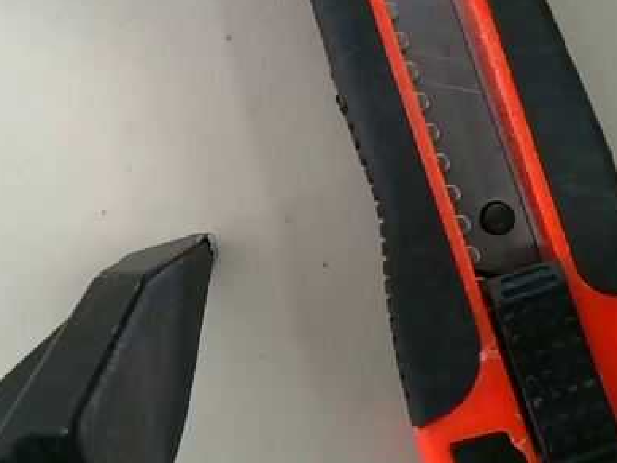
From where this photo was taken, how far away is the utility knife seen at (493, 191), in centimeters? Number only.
8.8
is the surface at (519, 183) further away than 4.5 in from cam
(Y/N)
N.
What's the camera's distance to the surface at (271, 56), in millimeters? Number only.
104
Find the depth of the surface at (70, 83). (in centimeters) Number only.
10.9
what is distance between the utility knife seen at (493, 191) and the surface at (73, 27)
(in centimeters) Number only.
7.4
